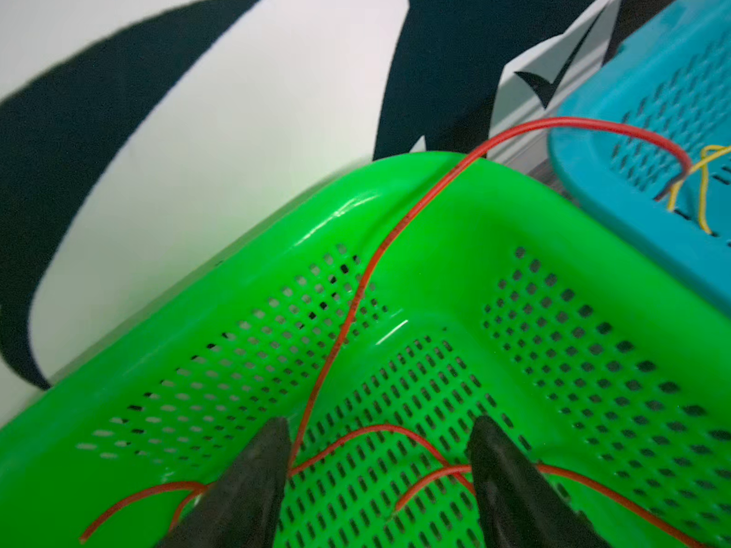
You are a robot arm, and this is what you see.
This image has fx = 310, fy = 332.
- What move do the gripper fingers need, in their own frame, to reach the blue basket near (708, 72) (centimetres)?
= right by 16.0, up by 9.7 and forward by 10.8
- The green basket near (523, 322) within 10 cm of the fingers' ends?
= Yes.
